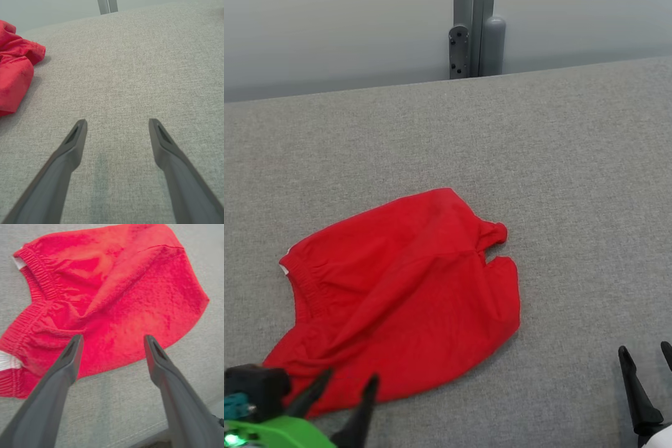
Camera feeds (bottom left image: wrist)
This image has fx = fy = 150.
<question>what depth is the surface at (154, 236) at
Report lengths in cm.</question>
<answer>19.0cm</answer>
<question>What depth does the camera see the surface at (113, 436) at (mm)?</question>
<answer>178mm</answer>
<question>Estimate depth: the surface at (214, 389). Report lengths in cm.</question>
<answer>24.7cm</answer>
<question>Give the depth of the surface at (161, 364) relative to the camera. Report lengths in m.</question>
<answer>0.082m</answer>
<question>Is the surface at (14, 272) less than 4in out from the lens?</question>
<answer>No</answer>
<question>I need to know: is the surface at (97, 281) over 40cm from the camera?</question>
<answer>No</answer>
